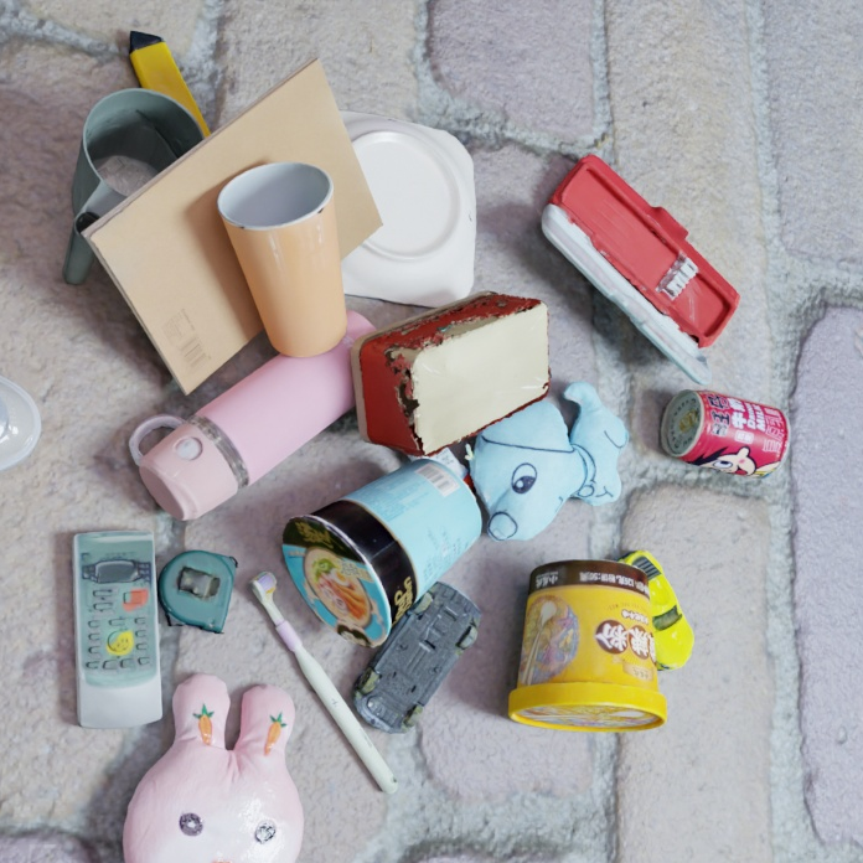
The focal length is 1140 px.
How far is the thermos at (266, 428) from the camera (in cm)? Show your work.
Opposite edges: (132, 456), (373, 328)
True span across the view ≈ 20.2 cm
Apparent span = √((373 - 132)² + (456 - 328)²) = 273 px
Depth = focal length · true span / apparent span = 1140 · 20.2 / 273 = 84.4 cm
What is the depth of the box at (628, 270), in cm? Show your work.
Opposite edges: (563, 178), (719, 335)
True span across the view ≈ 19.4 cm
Apparent span = √((719 - 563)² + (335 - 178)²) = 221 px
Depth = focal length · true span / apparent span = 1140 · 19.4 / 221 = 100.1 cm
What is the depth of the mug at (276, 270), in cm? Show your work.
Opposite edges: (271, 163), (294, 358)
True span across the view ≈ 13.8 cm
Apparent span = √((294 - 271)² + (358 - 163)²) = 196 px
Depth = focal length · true span / apparent span = 1140 · 13.8 / 196 = 80.3 cm
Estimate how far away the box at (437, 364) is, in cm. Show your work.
Opposite edges: (355, 412), (549, 341)
True span across the view ≈ 15.6 cm
Apparent span = √((549 - 355)² + (412 - 341)²) = 207 px
Depth = focal length · true span / apparent span = 1140 · 15.6 / 207 = 85.9 cm
